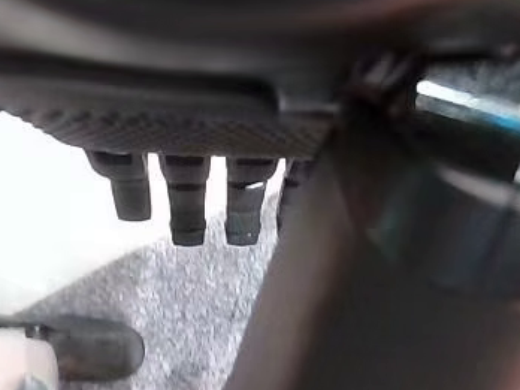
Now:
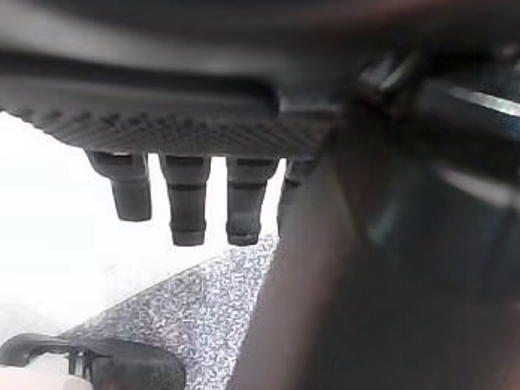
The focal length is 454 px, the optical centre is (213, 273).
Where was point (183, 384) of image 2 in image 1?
[142, 356]
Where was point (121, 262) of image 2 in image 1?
[77, 239]
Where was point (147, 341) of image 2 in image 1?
[104, 316]
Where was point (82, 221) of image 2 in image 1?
[36, 200]
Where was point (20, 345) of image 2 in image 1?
out of view
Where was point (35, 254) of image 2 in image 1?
out of view
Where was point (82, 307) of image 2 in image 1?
[39, 284]
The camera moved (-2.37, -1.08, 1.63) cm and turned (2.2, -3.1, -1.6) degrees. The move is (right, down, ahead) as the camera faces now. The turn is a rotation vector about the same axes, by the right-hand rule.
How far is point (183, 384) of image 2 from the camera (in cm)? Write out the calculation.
In image 1: (142, 356)
Lens distortion: small
Corrected for the turn = (142, 356) rotated by (-2.2, 3.1, 1.6) degrees = (164, 372)
Parallax in x = 164 − 183 = -19 px
Pixels from centre = 164 − 213 = -49 px
Depth = (focal length × move right − pixels from centre × move ahead) / parallax = (454 × (-2.37) − (-49) × 1.63) / (-19) = (-1075.98 − (-79.87)) / (-19) = -996.11 / (-19) = 52.4 cm
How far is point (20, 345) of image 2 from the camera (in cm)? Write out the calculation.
In image 1: out of view, so can't triangulate
Estimated depth ≈ 49.7 cm
